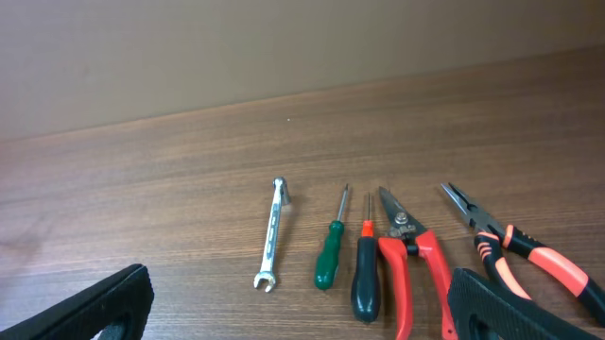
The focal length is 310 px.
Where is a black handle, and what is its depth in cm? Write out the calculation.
Position in the image: (366, 282)
Edges: (354, 280), (378, 280)
Size in pixels = 378 - 354 = 24 px
Physical size ~ 1.9 cm
Depth = focal length * physical size / size in pixels = 310 * 1.9 / 24 = 24.5 cm
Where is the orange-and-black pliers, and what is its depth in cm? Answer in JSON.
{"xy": [494, 237], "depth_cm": 26.0}
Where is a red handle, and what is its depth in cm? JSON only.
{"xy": [393, 250], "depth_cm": 26.6}
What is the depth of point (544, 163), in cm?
33.7
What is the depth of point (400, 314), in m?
0.221
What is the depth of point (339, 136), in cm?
45.6
